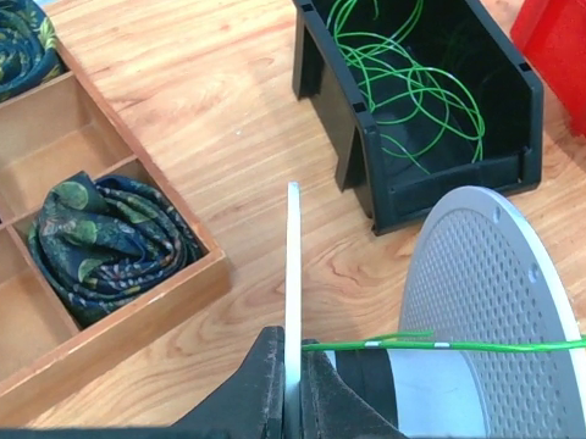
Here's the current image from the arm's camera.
Operator: In a list sorted by decreasing x-coordinate, would an object exactly at the image centre come before or after the red bin located at (562, 38)?
Robot: After.
Operator: To tow the red bin located at (562, 38) closer to the centre of the photo, which side of it should the rope be tied to, left or right?
Robot: Left.
